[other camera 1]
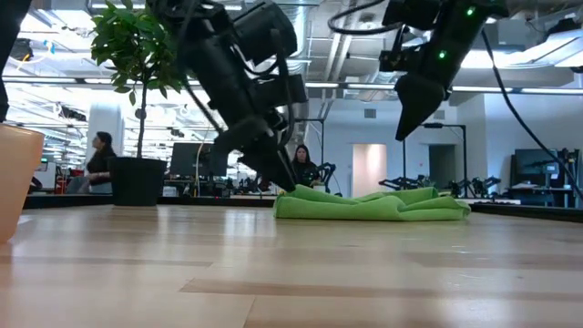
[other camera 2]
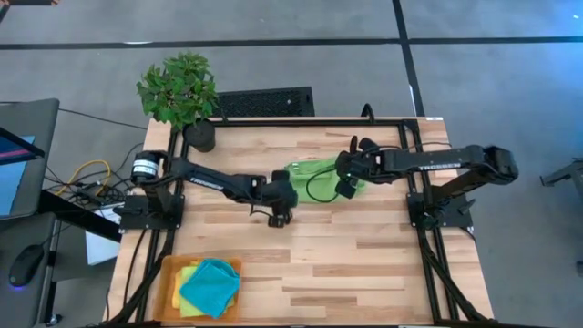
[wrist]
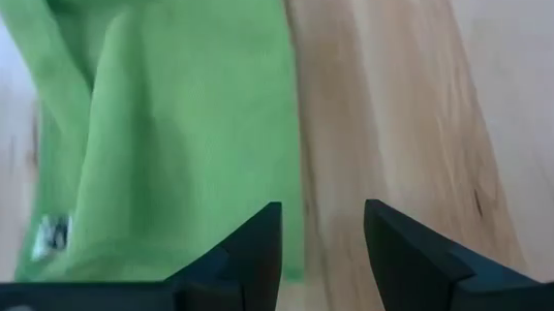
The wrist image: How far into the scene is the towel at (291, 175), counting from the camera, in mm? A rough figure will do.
155 millimeters

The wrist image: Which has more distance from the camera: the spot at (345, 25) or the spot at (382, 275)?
the spot at (345, 25)

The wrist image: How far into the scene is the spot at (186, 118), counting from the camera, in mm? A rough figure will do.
178 millimeters

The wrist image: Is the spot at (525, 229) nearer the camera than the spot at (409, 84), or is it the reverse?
the spot at (525, 229)

